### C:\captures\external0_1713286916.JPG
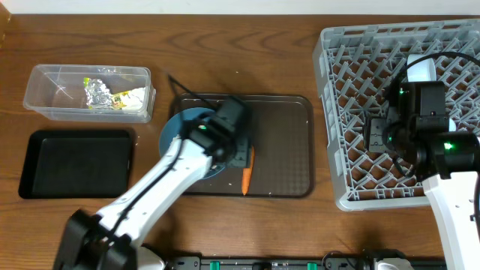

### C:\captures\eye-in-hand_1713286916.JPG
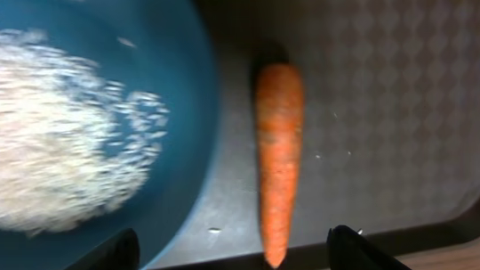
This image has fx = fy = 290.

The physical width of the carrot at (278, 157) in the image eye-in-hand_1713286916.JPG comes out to 2.4 centimeters.
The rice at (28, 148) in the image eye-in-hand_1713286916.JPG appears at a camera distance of 16.7 centimeters.
